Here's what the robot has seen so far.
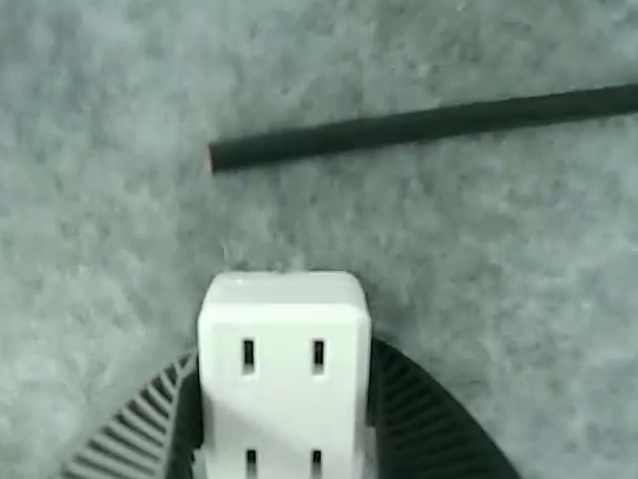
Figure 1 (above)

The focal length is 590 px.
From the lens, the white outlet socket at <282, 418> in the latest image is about ten centimetres away.
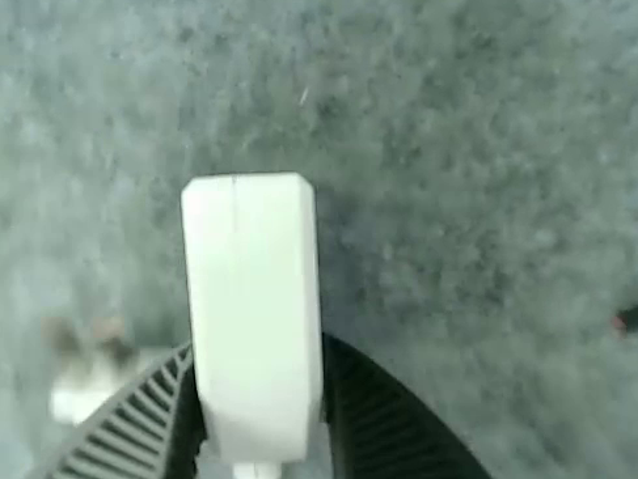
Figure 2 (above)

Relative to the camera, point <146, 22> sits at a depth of eleven centimetres.
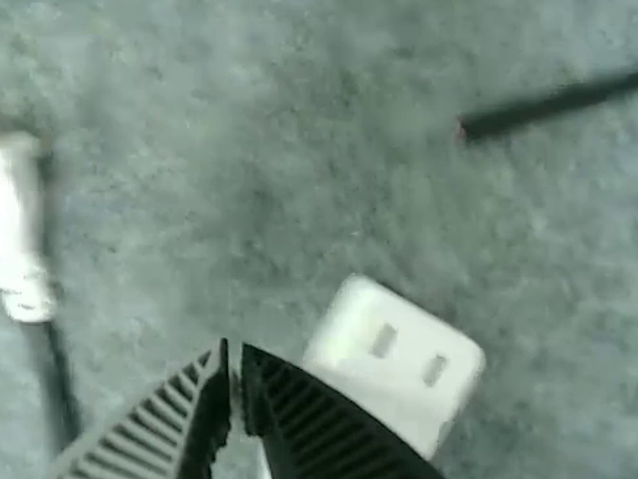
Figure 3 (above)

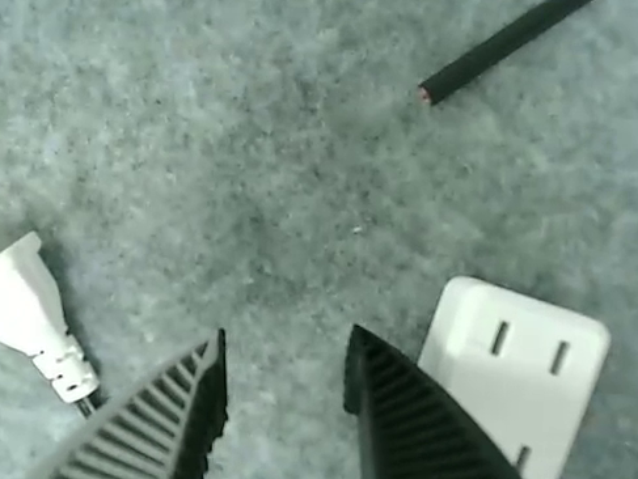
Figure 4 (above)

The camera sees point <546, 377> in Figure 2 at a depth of twelve centimetres.
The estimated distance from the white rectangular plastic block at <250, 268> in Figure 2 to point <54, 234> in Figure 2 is five centimetres.
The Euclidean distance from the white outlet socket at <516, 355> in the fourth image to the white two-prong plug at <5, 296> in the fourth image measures ten centimetres.
